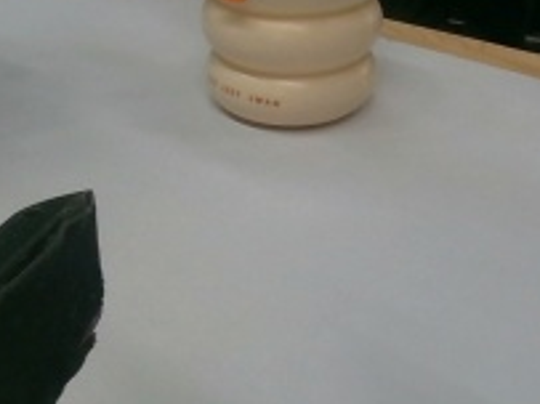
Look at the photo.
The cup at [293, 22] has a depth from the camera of 0.29 metres.
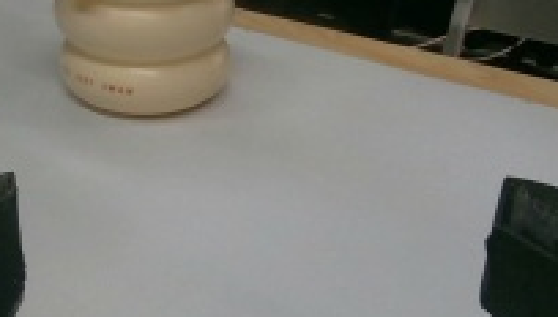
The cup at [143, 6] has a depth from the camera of 0.30 metres.
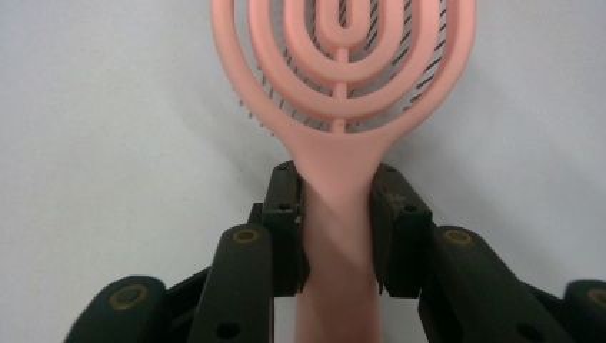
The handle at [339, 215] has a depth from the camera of 0.07 metres.
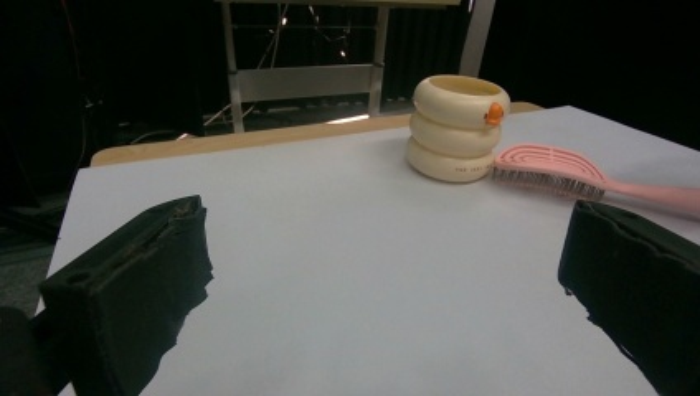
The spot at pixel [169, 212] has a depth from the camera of 0.08 metres.
